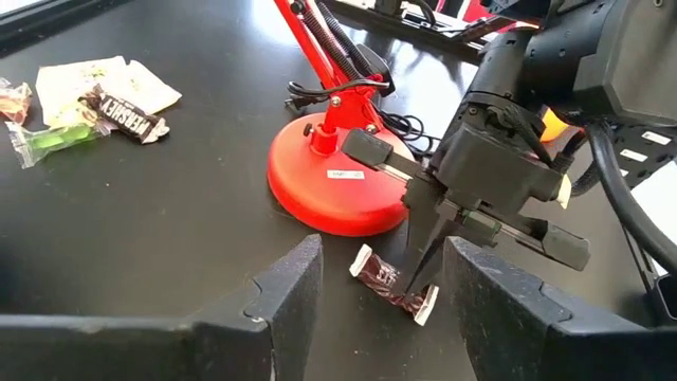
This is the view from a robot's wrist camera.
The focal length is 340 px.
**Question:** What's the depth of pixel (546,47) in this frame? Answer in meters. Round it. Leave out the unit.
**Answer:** 0.19

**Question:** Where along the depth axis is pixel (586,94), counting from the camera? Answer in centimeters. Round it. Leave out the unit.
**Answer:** 16

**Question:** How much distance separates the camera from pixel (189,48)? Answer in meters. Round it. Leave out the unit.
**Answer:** 0.44

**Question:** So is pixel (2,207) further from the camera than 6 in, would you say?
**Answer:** yep

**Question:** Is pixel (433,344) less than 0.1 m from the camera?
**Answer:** nope

